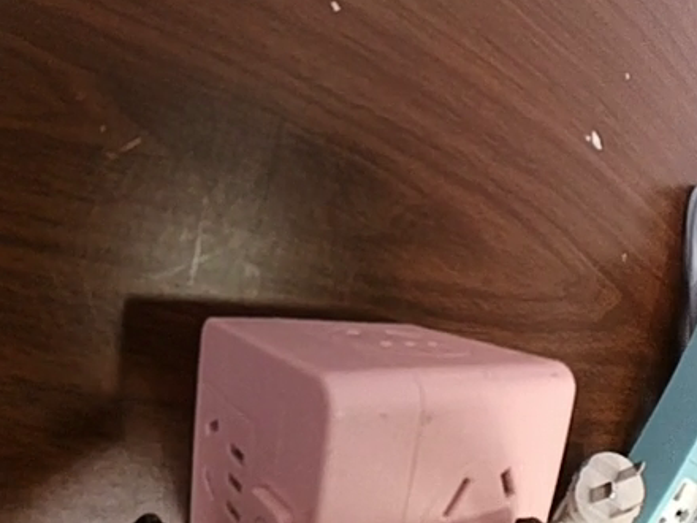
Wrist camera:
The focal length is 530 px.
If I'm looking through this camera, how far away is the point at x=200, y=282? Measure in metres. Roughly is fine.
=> 0.12 m
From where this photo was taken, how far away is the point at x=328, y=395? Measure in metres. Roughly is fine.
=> 0.07 m
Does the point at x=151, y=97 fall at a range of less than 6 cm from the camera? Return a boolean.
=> false
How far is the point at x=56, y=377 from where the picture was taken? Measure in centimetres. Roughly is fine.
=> 10 cm
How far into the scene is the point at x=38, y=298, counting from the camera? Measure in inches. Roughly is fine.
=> 4 in
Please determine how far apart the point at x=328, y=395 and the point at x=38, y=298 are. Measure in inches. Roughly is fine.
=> 3 in
